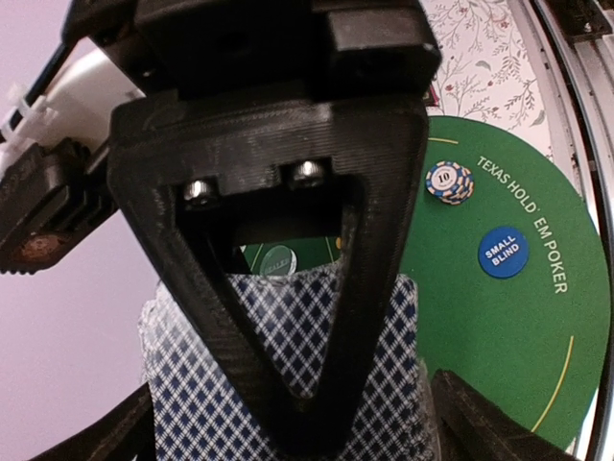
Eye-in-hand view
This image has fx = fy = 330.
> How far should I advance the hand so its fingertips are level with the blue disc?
Roughly 16.3 cm ahead of the tips.
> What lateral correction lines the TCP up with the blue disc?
17.9 cm to the right to line up with the blue disc.
